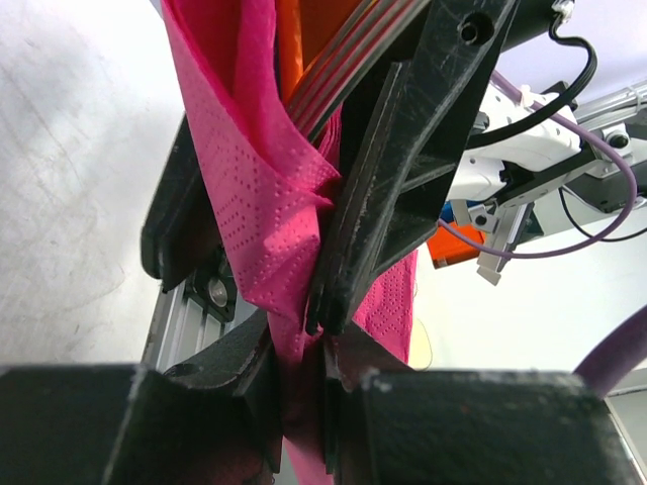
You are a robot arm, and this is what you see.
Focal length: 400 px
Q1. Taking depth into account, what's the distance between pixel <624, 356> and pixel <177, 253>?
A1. around 9.4 centimetres

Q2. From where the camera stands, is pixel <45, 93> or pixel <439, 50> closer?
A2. pixel <439, 50>

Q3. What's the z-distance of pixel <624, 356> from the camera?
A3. around 7.8 centimetres

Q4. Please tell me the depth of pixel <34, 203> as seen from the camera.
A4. around 25.3 centimetres

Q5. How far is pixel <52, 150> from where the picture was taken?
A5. around 27.8 centimetres

